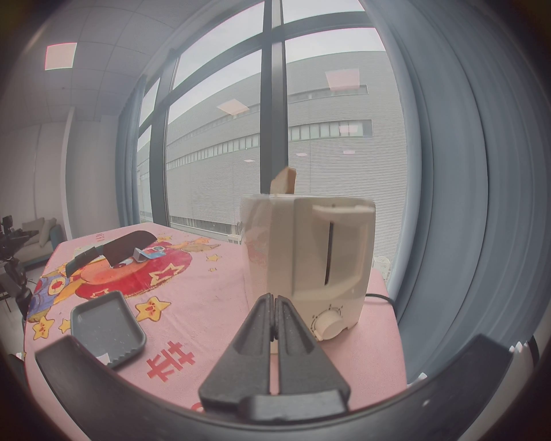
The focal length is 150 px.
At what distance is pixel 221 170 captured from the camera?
0.94 metres

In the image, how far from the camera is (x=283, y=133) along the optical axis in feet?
2.21

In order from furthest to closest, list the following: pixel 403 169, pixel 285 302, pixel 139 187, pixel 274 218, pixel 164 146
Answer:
pixel 139 187 → pixel 164 146 → pixel 403 169 → pixel 274 218 → pixel 285 302

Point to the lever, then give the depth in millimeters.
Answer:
(345,210), 120 millimeters

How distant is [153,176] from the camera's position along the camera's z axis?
1351 mm

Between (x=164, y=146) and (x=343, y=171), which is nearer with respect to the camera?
(x=343, y=171)

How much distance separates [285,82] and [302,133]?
0.35 meters

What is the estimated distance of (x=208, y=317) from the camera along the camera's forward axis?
0.17 m

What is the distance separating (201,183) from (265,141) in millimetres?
671

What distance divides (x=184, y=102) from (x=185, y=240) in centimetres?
149.9

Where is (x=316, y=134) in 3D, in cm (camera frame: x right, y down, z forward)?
(17.8, -37.5, 58.4)

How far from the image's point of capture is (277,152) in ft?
2.19

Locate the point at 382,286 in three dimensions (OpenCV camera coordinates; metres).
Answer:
(0.204, 0.125, 0.232)

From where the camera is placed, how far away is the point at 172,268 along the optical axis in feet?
0.98

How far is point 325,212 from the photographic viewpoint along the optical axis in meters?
0.11

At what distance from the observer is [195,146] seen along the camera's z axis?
3.456ft

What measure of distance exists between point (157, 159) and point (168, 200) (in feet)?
1.64

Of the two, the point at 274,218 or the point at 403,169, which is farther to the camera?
the point at 403,169
